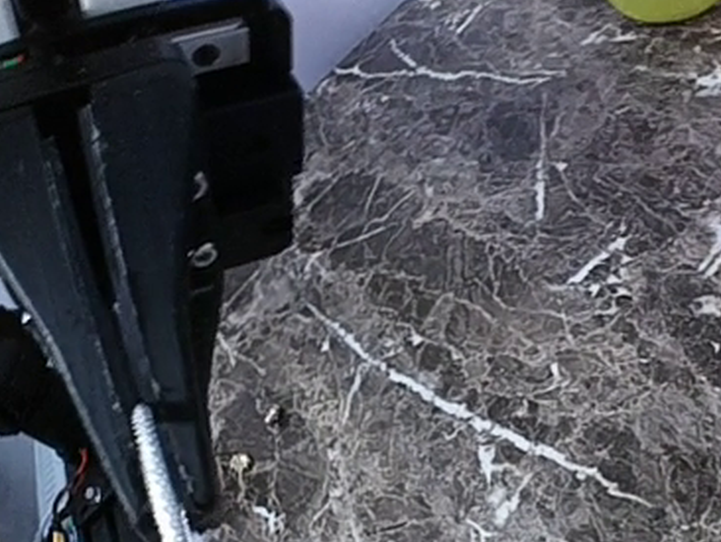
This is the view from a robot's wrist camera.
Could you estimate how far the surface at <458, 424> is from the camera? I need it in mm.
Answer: 340 mm
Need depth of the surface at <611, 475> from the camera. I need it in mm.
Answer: 272 mm
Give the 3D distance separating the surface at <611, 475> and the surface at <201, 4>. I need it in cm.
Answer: 24.6 cm
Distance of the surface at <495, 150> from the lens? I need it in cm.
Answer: 44.9 cm
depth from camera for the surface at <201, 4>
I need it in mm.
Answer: 136 mm
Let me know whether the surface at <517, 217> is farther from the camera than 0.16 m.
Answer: Yes
